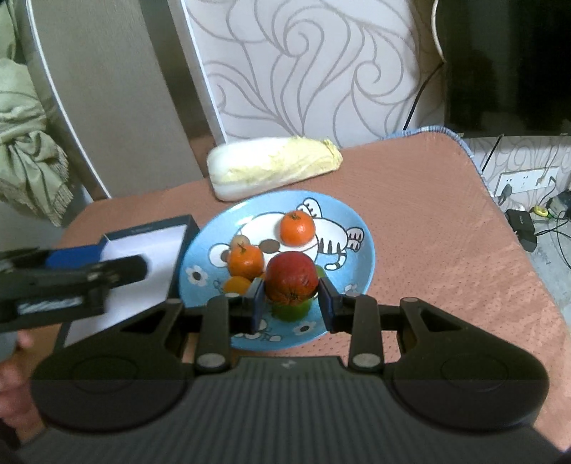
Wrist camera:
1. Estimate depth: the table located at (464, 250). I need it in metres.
It's roughly 0.251 m from the lens.
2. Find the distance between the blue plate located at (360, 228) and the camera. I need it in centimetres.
27.0 cm from the camera.
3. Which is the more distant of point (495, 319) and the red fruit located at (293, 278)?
Point (495, 319) is further.
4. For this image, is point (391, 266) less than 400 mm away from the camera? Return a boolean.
True
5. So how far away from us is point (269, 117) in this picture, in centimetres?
About 51.8 cm from the camera.
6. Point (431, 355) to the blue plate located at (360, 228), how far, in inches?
My estimate is 8.7 in.
